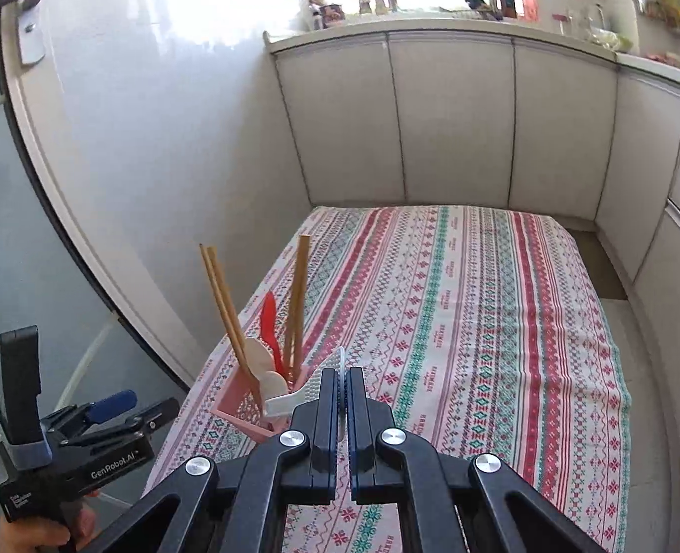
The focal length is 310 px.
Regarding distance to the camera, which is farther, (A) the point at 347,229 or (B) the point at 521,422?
(A) the point at 347,229

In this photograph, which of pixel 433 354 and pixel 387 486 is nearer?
pixel 387 486

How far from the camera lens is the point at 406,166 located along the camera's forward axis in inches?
41.34

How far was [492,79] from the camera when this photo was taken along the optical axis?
733mm

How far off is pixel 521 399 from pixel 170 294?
2.224ft

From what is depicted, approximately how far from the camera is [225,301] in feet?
0.919

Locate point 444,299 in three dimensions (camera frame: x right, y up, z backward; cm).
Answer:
(16.0, -3.4, -44.7)

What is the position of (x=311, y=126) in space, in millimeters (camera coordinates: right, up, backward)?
(-104, 562, -1040)

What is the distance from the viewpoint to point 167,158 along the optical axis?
55.6 cm

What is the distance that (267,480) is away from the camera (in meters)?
0.059

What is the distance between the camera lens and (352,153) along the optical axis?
1.074 m

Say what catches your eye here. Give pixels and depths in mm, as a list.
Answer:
- pink lattice utensil basket (237, 406): 282 mm
- striped patterned cloth (476, 323): 402 mm
- red spoon (268, 317): 256 mm

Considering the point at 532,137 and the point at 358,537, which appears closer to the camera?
the point at 358,537

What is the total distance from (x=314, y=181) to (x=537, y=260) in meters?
0.936

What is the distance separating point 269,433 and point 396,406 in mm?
164

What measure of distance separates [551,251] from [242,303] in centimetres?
80.6

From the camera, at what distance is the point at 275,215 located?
1.025m

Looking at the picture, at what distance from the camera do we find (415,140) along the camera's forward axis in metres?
0.972
